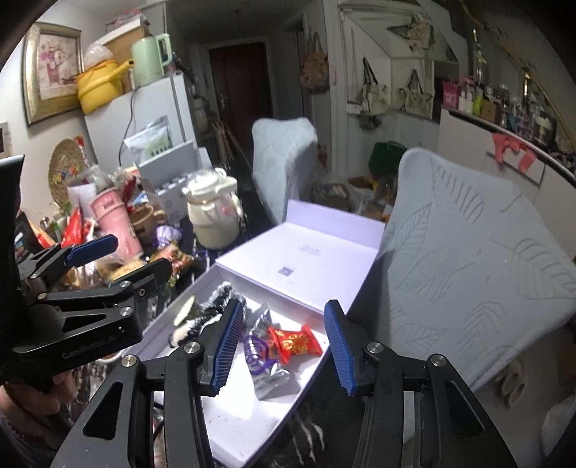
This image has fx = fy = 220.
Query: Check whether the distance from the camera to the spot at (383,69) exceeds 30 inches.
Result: Yes
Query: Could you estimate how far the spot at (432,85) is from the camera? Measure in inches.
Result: 56.6 inches
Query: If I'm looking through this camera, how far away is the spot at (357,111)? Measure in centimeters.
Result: 153.6 centimeters
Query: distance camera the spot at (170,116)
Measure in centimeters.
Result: 74.8 centimeters
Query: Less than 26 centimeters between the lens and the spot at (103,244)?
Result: Yes
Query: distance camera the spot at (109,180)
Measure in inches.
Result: 19.3 inches
